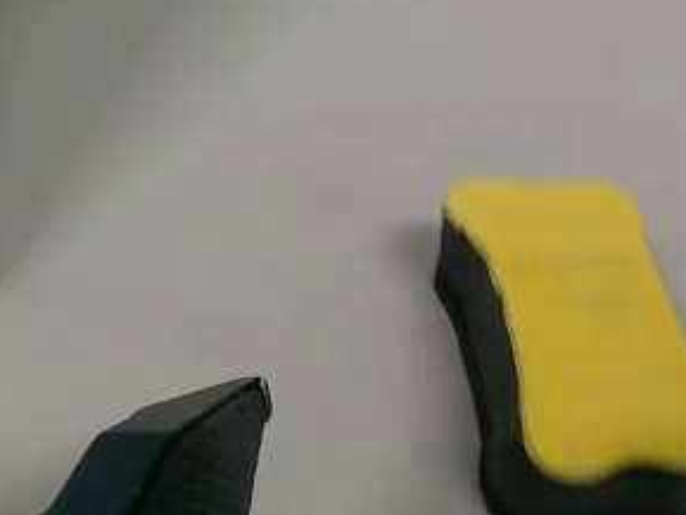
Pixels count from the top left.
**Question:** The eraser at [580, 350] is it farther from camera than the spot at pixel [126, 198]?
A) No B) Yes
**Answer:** A)

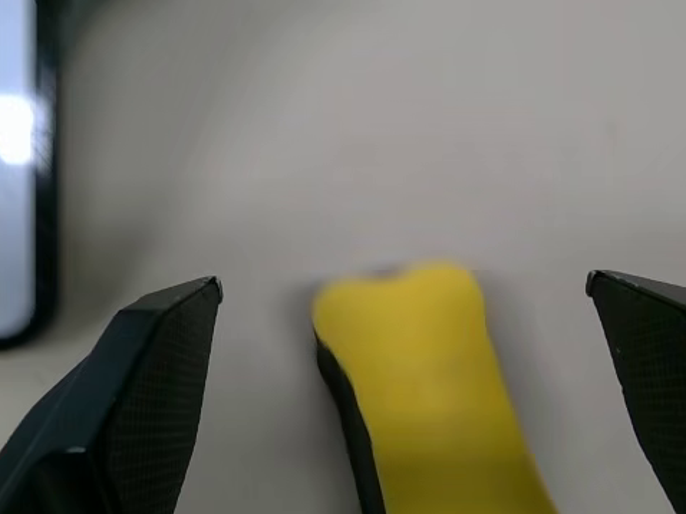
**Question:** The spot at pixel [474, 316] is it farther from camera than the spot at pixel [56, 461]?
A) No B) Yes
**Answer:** B)

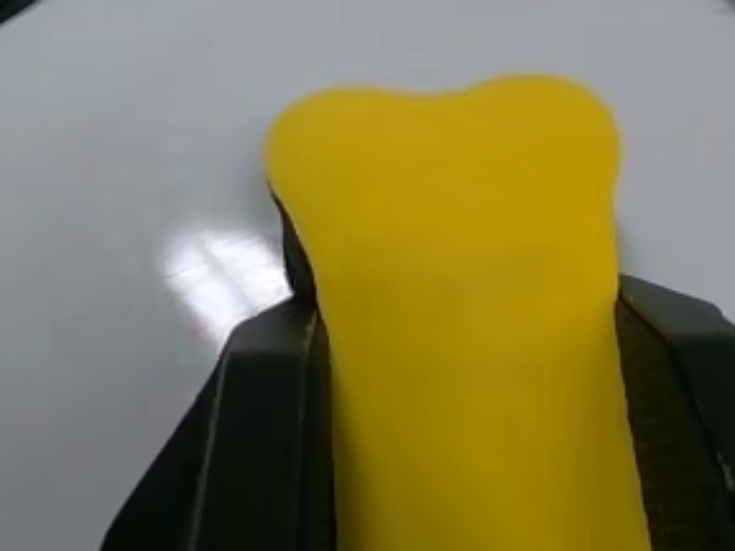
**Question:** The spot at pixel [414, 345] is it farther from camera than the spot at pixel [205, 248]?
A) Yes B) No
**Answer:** B)

